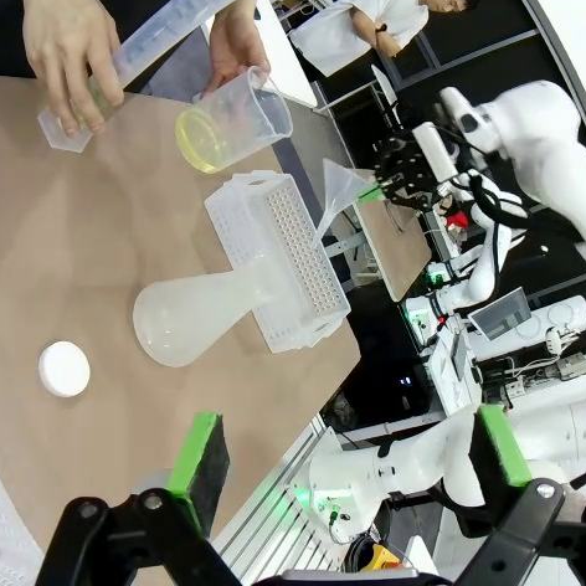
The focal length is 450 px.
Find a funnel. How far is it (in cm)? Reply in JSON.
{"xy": [345, 185], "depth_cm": 66.8}
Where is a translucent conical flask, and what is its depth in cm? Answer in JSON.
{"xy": [180, 315], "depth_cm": 47.6}
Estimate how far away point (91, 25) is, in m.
0.288
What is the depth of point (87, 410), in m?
0.377
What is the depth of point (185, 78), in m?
2.307
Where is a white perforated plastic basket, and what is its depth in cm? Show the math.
Position in the image: (260, 216)
Endpoints: (241, 175), (316, 341)
Apparent size = √((316 − 241)² + (341 − 175)²) = 182 px
True size ≈ 28.7 cm
Depth = focal length × true size ÷ apparent size = 450 × 28.7 ÷ 182 = 71.0 cm
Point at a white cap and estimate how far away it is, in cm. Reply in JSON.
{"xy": [63, 369], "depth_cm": 35.4}
